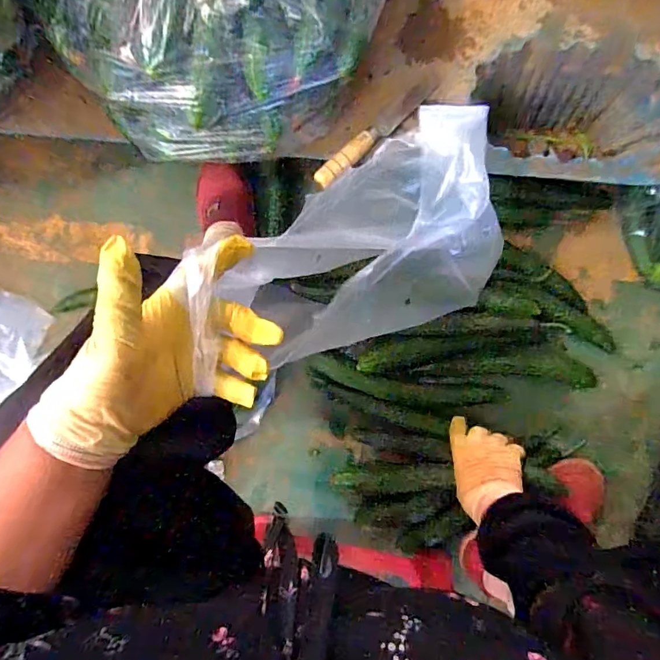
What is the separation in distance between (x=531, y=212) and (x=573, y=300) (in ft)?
0.469

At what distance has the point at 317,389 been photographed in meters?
0.696

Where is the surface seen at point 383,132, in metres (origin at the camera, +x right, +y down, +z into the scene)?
(0.066, -0.240, 0.540)

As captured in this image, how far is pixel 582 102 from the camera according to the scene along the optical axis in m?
0.595

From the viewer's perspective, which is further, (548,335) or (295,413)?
(295,413)

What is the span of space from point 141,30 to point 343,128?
0.239m

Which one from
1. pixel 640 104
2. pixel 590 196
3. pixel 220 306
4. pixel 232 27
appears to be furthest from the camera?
pixel 590 196

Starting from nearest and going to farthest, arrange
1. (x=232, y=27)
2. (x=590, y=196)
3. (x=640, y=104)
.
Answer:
(x=232, y=27)
(x=640, y=104)
(x=590, y=196)

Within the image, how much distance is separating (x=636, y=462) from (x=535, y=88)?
0.544 meters

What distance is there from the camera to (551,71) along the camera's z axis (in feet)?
1.838

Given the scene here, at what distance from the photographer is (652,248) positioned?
23.41 inches

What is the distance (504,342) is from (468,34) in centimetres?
39.8

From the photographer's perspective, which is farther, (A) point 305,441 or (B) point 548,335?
(A) point 305,441

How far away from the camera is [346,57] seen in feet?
1.482

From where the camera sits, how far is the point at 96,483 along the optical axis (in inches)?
11.71

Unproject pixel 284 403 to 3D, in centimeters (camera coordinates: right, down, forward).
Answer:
(-7.1, 11.7, 70.9)

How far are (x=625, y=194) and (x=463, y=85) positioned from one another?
272 mm

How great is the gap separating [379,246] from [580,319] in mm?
381

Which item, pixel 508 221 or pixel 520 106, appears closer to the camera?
pixel 520 106

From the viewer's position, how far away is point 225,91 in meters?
0.432

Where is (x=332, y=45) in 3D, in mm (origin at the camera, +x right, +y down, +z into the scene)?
(3, -274, 428)

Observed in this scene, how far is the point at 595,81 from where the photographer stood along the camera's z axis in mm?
561

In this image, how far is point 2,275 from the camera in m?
0.809
